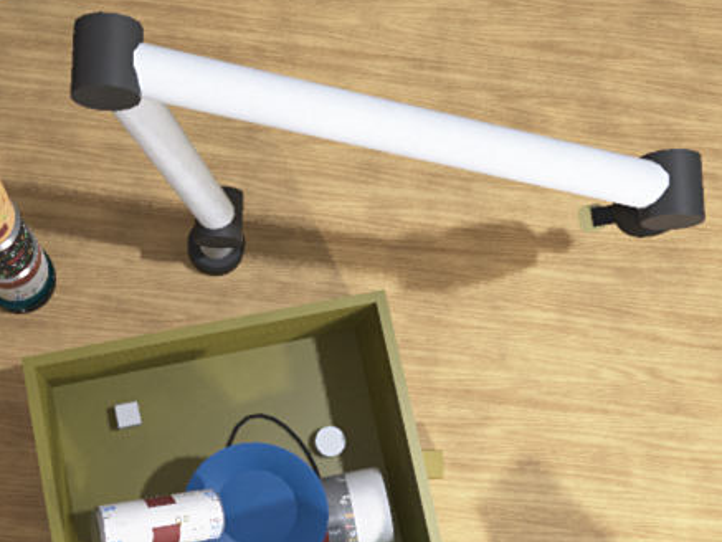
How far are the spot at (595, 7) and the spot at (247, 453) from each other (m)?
About 0.78 metres apart.
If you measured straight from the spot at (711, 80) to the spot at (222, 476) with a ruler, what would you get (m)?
My estimate is 0.85 metres.
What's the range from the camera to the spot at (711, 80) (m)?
1.60 metres.
